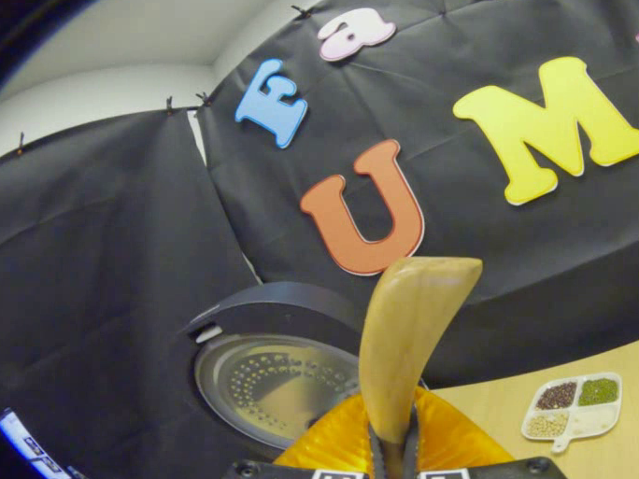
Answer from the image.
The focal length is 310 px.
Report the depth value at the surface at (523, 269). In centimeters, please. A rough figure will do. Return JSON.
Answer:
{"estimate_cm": 52}
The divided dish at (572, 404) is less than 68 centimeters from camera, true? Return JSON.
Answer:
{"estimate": true}
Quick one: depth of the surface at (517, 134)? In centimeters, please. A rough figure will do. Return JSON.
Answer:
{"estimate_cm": 50}
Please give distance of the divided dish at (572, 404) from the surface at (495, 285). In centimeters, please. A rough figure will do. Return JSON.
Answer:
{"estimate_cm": 33}
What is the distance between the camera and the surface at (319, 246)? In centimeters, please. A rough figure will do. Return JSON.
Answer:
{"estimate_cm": 82}
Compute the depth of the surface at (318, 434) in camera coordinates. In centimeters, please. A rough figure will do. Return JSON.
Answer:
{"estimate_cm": 9}
